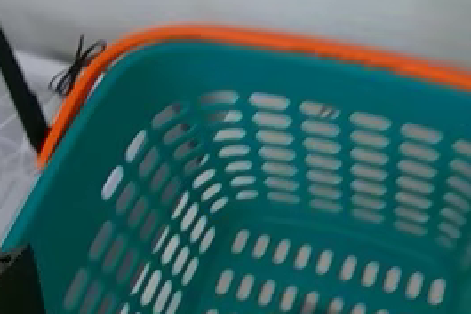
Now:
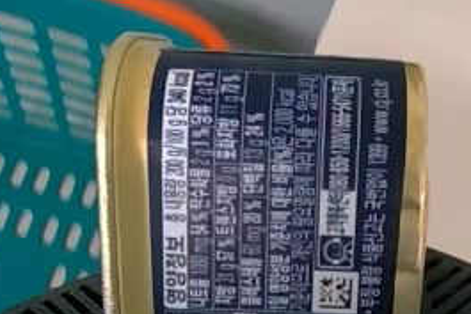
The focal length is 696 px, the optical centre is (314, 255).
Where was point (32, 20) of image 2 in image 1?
[339, 106]
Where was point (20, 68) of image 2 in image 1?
[317, 154]
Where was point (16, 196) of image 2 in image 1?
[301, 277]
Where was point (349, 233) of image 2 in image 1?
out of view
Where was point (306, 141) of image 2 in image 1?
out of view
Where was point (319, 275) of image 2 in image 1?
out of view
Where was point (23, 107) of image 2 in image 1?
[312, 192]
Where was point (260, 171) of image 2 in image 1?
out of view
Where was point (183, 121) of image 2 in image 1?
out of view
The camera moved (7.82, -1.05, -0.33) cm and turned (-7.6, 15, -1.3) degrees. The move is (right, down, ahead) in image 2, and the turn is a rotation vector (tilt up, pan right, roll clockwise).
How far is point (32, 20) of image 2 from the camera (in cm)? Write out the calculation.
In image 1: (339, 106)
Lens distortion: small
With the camera's turn undone = (339, 106) rotated by (7.6, -15, 1.3) degrees = (156, -1)
Disparity in x = 156 - 32 = 124 px
Pixels from centre = 156 - 314 = -158 px
Depth = (focal length * move right - pixels from centre * move ahead) / disparity = (696 * 7.82 - (-158) * (-0.33)) / 124 = (5442.72 - 52.14) / 124 = 5390.58 / 124 = 43.5 cm
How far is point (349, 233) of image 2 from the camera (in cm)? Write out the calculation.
In image 1: out of view, so can't triangulate
Depth: about 10.3 cm
